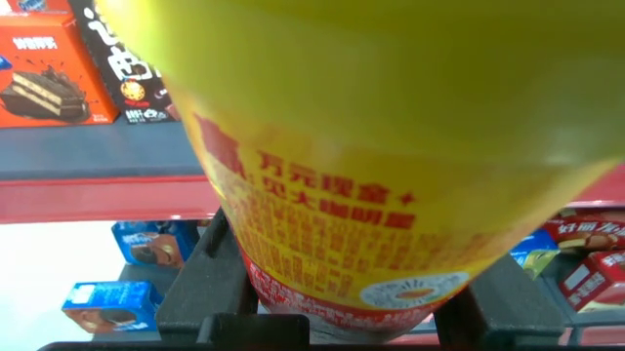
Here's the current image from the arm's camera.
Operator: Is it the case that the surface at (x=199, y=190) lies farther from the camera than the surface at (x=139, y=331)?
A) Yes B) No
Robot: B) No
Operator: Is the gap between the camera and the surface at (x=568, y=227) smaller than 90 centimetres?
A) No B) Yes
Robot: B) Yes
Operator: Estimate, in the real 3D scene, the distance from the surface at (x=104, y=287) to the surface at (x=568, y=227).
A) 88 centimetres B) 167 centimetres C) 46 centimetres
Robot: A) 88 centimetres
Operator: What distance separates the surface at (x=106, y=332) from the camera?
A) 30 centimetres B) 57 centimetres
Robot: B) 57 centimetres
